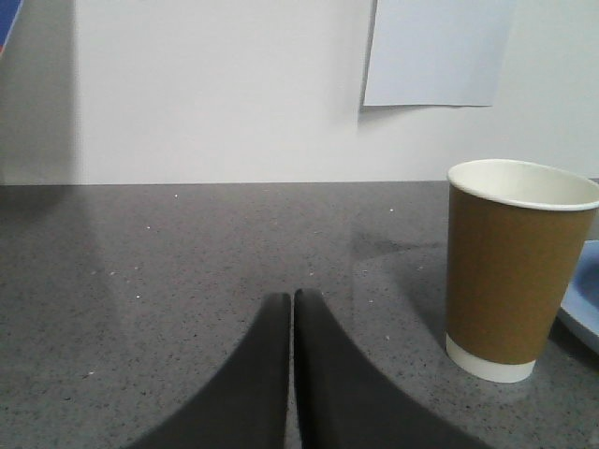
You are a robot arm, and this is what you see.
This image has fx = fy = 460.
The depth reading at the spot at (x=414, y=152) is 69 centimetres.
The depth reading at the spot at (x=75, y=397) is 28 centimetres.
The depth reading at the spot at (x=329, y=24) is 61 centimetres.
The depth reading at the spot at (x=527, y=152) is 71 centimetres.
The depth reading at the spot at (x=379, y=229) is 53 centimetres.
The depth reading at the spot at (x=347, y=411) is 7 centimetres.
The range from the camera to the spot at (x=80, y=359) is 31 centimetres.
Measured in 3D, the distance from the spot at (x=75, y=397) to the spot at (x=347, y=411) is 27 centimetres.
